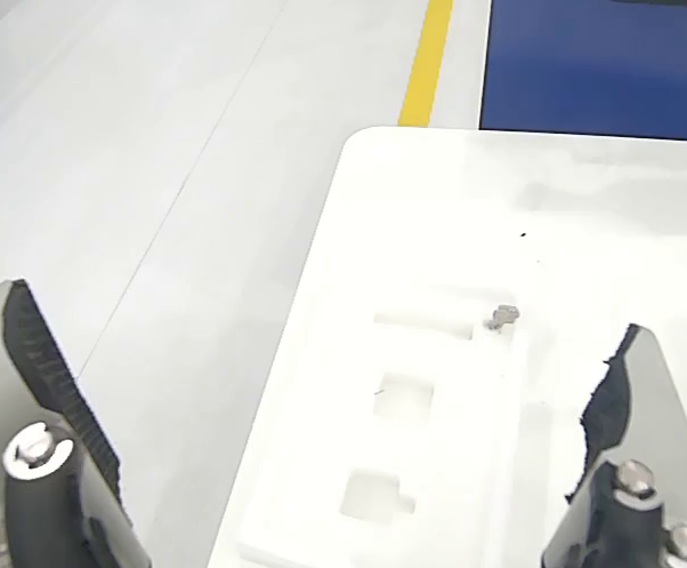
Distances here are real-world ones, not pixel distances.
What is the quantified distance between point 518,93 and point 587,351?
42.8cm

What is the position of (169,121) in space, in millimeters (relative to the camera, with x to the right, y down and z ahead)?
(-603, -561, 1901)

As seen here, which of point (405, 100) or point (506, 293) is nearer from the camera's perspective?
point (506, 293)

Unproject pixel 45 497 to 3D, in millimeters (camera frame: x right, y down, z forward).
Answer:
(-40, 29, 71)

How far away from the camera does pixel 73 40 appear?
2.358m

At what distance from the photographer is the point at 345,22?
7.207ft

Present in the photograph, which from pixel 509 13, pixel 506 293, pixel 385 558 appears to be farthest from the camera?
pixel 509 13

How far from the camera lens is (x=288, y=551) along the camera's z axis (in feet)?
1.343

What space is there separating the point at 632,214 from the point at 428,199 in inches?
9.43

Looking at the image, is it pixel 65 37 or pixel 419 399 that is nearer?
pixel 419 399

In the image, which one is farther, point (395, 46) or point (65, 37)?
point (65, 37)

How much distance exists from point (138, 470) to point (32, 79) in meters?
1.820

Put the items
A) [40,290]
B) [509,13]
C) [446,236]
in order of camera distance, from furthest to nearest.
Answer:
[40,290], [509,13], [446,236]

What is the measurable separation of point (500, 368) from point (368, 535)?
0.609ft

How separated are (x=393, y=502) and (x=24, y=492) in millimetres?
393

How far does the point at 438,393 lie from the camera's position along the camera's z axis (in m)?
0.482

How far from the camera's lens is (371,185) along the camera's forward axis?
71.2 cm

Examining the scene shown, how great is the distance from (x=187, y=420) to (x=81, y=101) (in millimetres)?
1456

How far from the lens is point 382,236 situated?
65.5 centimetres

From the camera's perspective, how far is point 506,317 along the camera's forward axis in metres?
0.517

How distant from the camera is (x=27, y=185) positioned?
1.759 metres

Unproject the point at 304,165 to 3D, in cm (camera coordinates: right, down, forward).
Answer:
(-12.0, -36.1, 168.0)

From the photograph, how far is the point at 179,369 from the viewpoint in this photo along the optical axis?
49.93 inches
